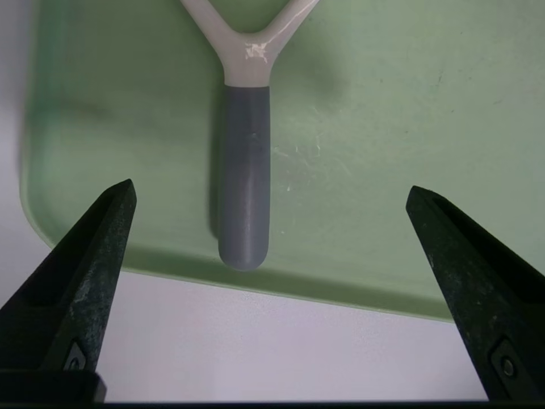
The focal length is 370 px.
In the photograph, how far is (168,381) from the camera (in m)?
0.232

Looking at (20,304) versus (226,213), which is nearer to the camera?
(20,304)

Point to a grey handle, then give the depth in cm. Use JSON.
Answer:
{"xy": [245, 188], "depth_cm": 15.5}

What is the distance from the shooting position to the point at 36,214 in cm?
15.7

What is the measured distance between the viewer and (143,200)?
16.7cm

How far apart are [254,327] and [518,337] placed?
0.548ft

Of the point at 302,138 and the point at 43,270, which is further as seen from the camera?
the point at 302,138

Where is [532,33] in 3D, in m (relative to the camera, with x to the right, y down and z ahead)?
(0.115, -0.076, 0.171)

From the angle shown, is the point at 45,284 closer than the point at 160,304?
Yes

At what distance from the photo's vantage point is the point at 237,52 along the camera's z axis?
0.451ft

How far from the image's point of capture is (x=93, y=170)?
0.509 feet

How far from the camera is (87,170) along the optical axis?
15.4cm

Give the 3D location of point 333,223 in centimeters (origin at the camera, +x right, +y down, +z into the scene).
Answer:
(3.2, 1.0, 19.7)

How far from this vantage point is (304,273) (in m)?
0.210

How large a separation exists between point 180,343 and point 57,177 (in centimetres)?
12.2

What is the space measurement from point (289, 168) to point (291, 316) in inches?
3.91

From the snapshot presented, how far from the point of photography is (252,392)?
0.839 feet

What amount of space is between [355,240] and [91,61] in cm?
15.5
